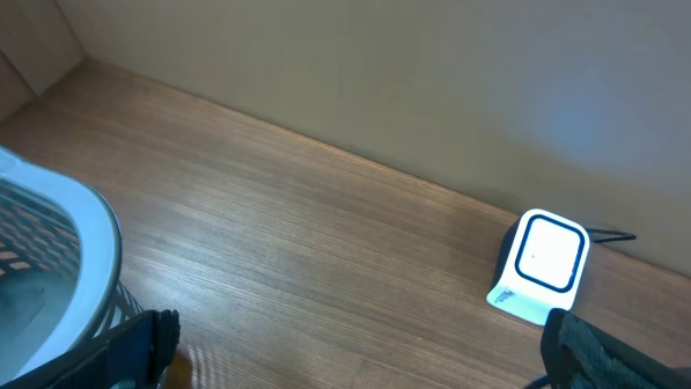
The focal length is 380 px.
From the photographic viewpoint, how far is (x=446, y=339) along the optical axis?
0.465 meters

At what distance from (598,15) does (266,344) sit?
48.3cm

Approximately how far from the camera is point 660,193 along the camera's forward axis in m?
0.451

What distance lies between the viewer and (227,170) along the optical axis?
57.5 cm

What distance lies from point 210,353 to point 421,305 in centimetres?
26.5

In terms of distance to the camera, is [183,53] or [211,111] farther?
[211,111]

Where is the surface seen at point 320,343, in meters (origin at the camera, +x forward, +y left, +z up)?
(0.452, 0.031, -0.180)

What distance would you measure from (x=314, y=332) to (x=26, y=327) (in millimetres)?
321

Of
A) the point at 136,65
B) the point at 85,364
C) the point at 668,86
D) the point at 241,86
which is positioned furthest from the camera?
the point at 136,65

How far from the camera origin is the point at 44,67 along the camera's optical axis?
2.033ft

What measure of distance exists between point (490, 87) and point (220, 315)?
0.422 m

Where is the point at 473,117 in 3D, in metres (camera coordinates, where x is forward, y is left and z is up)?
(0.473, -0.163, 0.098)

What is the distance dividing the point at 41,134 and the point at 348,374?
1.902 feet

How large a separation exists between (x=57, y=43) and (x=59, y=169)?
0.749ft

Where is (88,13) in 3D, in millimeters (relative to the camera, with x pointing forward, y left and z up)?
(596, 403, 284)

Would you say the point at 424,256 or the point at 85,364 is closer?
the point at 85,364

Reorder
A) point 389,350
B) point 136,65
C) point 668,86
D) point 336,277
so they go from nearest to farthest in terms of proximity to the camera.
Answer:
point 668,86, point 389,350, point 336,277, point 136,65

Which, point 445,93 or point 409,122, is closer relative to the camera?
point 445,93

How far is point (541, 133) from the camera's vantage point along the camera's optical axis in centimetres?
45.3

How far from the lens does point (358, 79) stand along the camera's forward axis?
49.7cm

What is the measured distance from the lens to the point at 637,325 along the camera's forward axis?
0.492 meters

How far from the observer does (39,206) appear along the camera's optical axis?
23.4cm

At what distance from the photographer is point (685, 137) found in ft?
1.261
